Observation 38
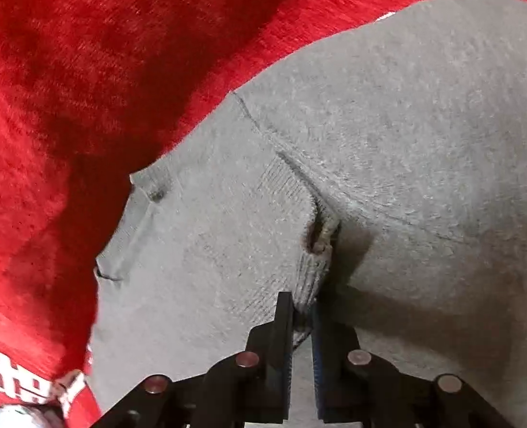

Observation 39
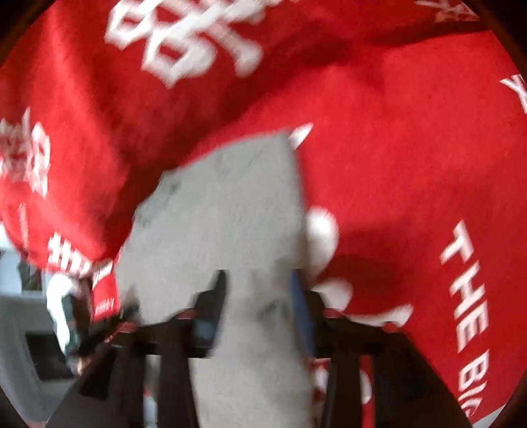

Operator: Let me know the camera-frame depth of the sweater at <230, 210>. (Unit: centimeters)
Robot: About 21.9 centimetres
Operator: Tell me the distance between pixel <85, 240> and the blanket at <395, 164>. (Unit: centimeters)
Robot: About 59.2 centimetres
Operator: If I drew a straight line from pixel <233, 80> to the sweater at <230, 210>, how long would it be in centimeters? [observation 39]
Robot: About 14.0 centimetres
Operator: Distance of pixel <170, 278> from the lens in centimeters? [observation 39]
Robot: About 26.8 centimetres
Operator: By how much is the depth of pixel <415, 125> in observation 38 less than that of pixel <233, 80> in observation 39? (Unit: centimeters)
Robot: 4.4 centimetres
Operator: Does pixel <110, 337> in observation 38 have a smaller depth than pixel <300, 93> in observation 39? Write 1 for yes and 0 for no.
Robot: 0
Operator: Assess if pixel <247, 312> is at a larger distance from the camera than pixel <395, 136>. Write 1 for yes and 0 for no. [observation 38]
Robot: 1
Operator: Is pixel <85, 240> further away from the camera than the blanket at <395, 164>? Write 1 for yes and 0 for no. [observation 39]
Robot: 1
